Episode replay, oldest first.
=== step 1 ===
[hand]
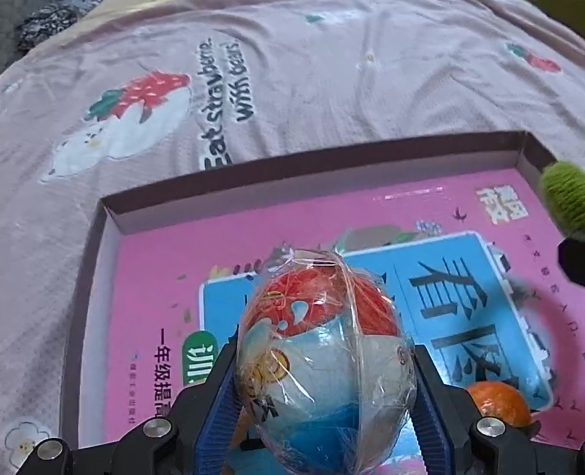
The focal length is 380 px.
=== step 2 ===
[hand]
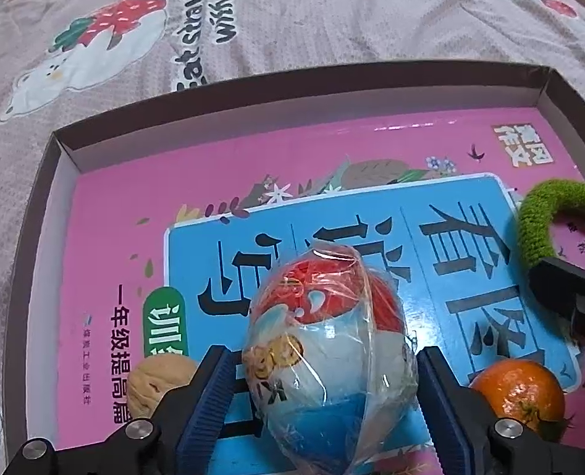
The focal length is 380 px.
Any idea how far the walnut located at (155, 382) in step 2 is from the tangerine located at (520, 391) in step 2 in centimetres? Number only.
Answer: 11.8
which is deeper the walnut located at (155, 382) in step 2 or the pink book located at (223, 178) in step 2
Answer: pink book
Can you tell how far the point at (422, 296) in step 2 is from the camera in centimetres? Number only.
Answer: 14.6
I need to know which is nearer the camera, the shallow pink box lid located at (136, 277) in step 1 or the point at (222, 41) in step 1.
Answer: shallow pink box lid located at (136, 277) in step 1
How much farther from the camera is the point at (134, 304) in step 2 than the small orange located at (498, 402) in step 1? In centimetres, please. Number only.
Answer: 3.2
